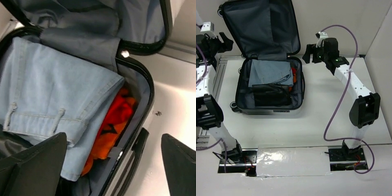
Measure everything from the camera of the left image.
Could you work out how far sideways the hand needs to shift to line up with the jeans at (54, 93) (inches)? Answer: That's 4.9 inches left.
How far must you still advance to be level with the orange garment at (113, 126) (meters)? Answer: The orange garment at (113, 126): 0.135 meters.
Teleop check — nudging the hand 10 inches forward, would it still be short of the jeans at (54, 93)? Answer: No.
